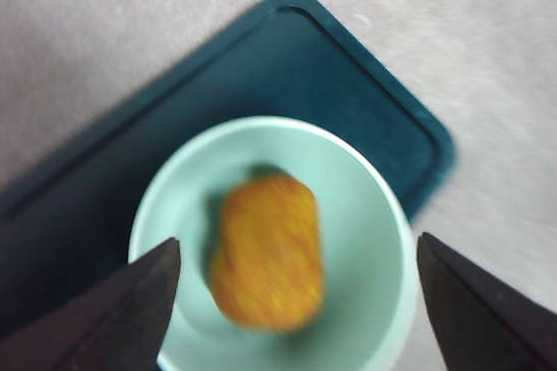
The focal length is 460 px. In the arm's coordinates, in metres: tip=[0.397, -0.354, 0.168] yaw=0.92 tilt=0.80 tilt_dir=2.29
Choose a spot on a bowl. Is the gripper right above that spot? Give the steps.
Bowl: pixel (355, 340)
Going straight down, the gripper lands at: (264, 286)
Error right in the picture ≈ 0.042 m
Error up in the picture ≈ -0.021 m
Picture right, in the arm's axes = (cos(yaw), sin(yaw)) = (cos(0.92), sin(0.92)) = (0.606, 0.796)
Picture up, in the arm's axes = (-sin(yaw), cos(yaw)) = (-0.796, 0.606)
Move = error right · picture right + error up · picture up = 0.042 · (0.606, 0.796) + (-0.021) · (-0.796, 0.606) = (0.042, 0.021) m
Goal = tip + move = (0.397, -0.354) + (0.042, 0.021) = (0.439, -0.333) m
Length of the move = √(0.042² + 0.021²) = 0.047 m
Lined up (within 0.02 m)? 0.047 ≥ 0.02, so no
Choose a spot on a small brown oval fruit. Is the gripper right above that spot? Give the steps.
Small brown oval fruit: pixel (267, 276)
Going straight down, the gripper lands at: (264, 286)
Error right in the picture ≈ 0.001 m
Error up in the picture ≈ 0.005 m
Picture right, in the arm's axes = (cos(yaw), sin(yaw)) = (cos(0.92), sin(0.92)) = (0.606, 0.796)
Picture up, in the arm's axes = (-sin(yaw), cos(yaw)) = (-0.796, 0.606)
Move = error right · picture right + error up · picture up = 0.001 · (0.606, 0.796) + 0.005 · (-0.796, 0.606) = (-0.003, 0.004) m
Goal = tip + move = (0.397, -0.354) + (-0.003, 0.004) = (0.394, -0.350) m
Length of the move = √((-0.003)² + 0.004²) = 0.005 m
Lined up (within 0.02 m)? 0.005 < 0.02, so yes
